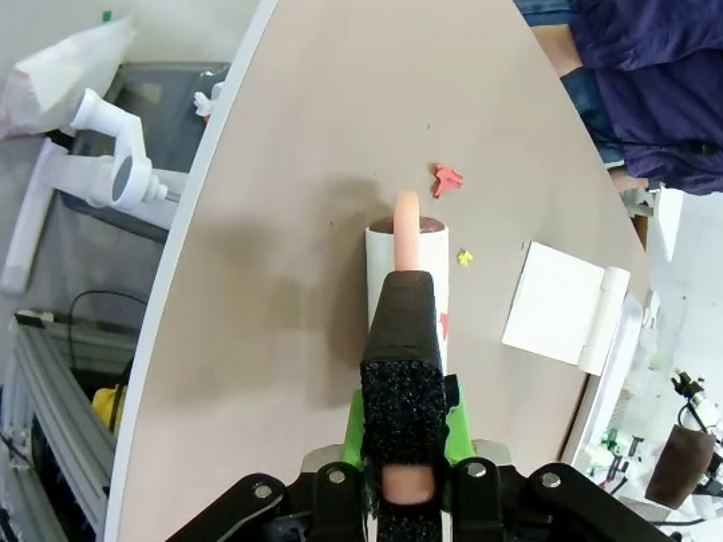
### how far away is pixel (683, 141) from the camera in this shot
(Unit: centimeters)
57

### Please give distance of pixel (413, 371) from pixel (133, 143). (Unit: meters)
0.31

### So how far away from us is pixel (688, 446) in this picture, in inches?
31

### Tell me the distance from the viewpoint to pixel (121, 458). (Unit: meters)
0.19

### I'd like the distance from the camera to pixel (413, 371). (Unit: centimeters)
11

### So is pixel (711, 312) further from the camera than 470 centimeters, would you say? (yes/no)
No

